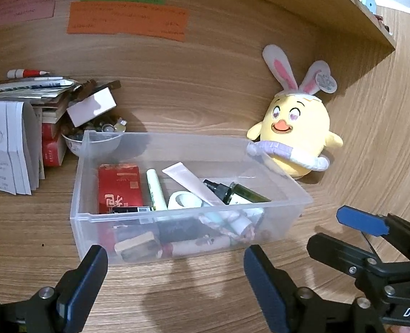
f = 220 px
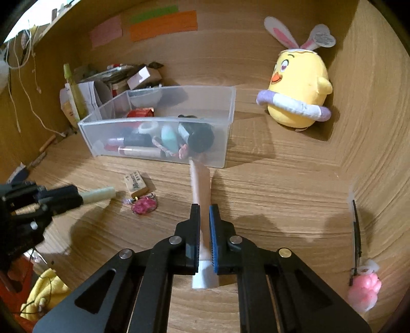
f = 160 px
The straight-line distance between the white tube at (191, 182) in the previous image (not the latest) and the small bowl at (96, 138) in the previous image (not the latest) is 0.14 meters.
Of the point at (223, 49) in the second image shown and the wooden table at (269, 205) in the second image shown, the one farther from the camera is the point at (223, 49) in the second image shown.
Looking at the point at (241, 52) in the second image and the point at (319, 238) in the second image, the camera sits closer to the point at (319, 238) in the second image.
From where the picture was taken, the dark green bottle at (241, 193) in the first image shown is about 0.28 meters away.
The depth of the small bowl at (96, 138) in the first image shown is 0.26 meters.
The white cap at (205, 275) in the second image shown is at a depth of 0.10 meters.
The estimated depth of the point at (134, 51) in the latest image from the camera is 0.35 meters.
